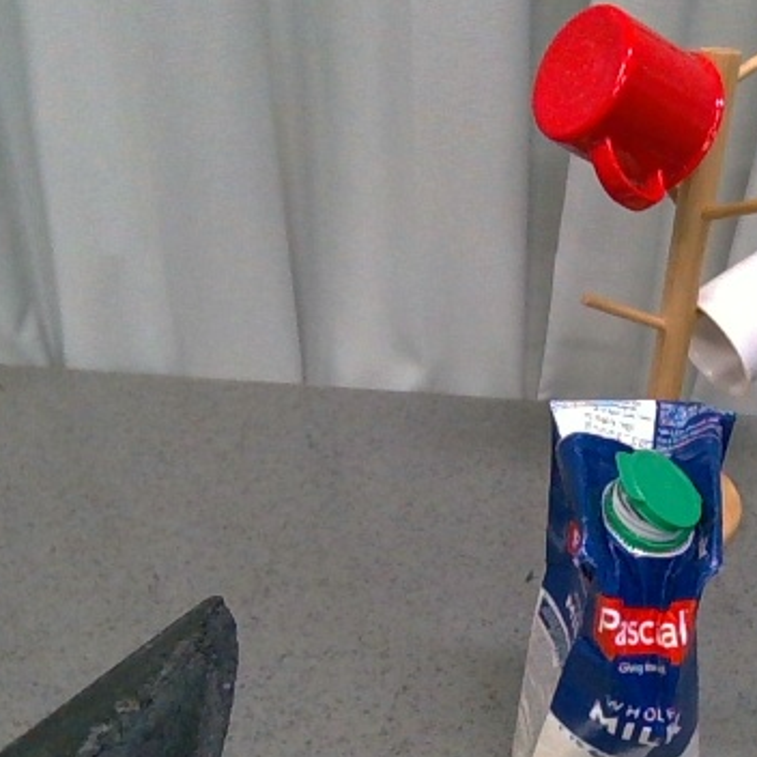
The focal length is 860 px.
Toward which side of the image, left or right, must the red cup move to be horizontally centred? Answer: Left
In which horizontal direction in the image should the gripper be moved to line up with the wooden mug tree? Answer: Right
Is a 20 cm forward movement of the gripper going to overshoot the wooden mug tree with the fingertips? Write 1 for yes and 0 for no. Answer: 0
